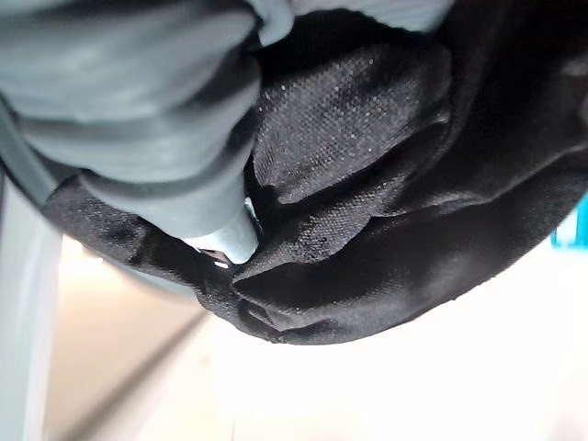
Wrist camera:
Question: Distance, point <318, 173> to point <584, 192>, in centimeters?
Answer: 8.2 cm

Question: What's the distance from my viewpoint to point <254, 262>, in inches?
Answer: 3.6 in

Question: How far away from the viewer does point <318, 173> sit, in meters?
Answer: 0.075 m

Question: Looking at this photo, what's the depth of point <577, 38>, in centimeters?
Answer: 6.8 cm

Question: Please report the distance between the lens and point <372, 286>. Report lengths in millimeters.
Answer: 99 mm

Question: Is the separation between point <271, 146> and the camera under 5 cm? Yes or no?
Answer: no

